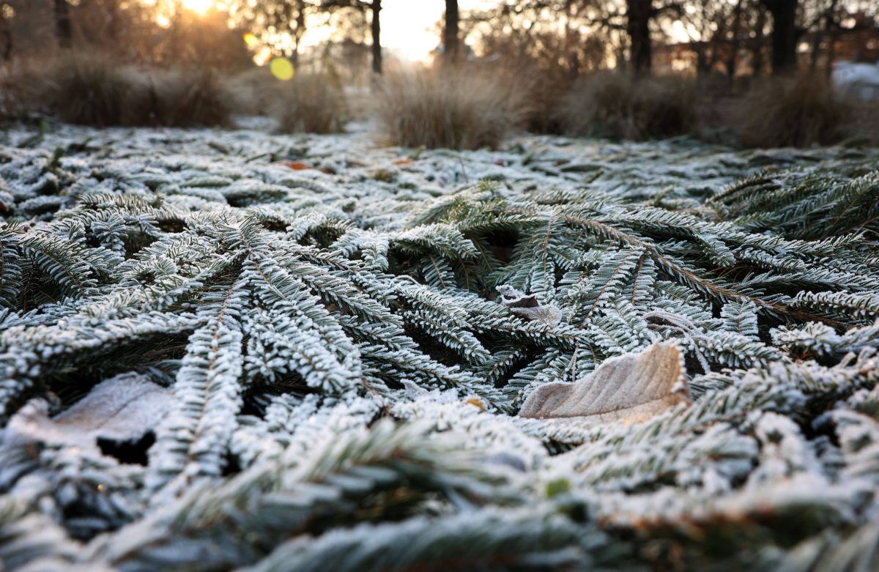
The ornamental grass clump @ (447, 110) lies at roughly 198.8 centimeters from the camera.
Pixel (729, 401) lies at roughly 58.7 centimeters from the camera.
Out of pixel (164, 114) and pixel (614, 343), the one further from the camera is pixel (164, 114).
